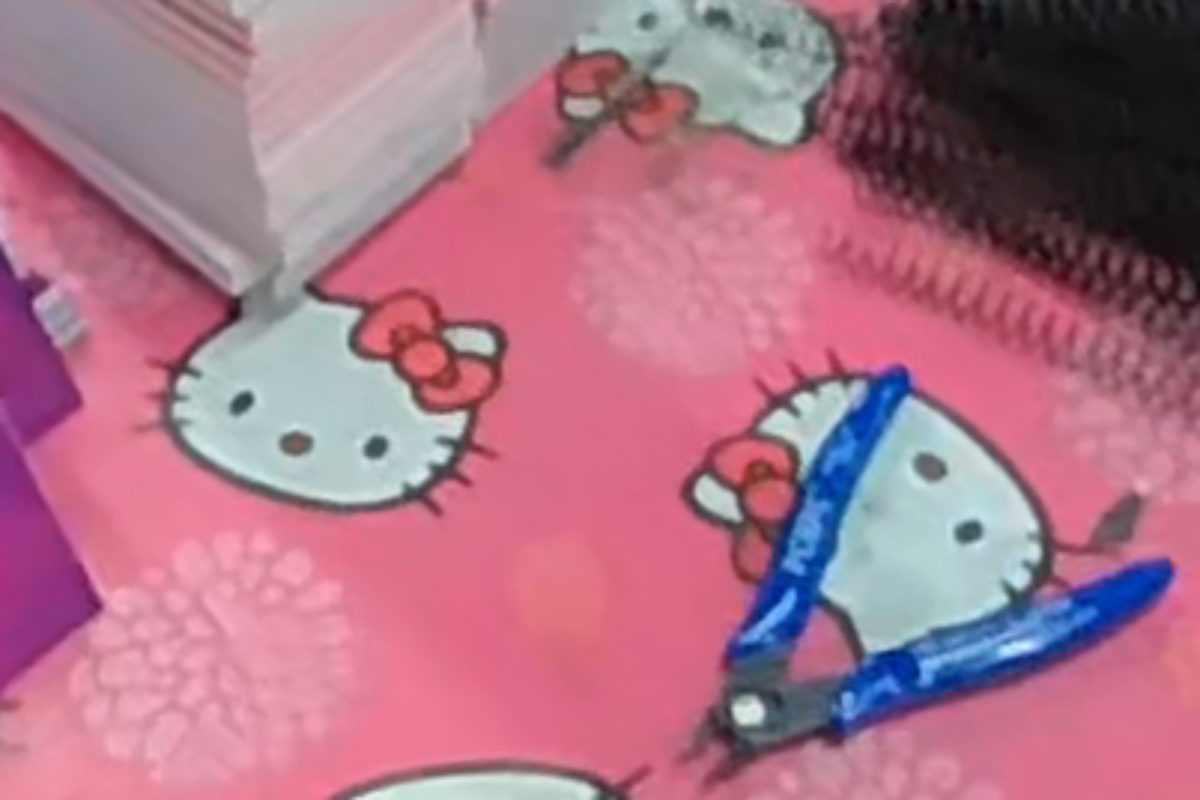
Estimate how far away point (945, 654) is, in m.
0.502
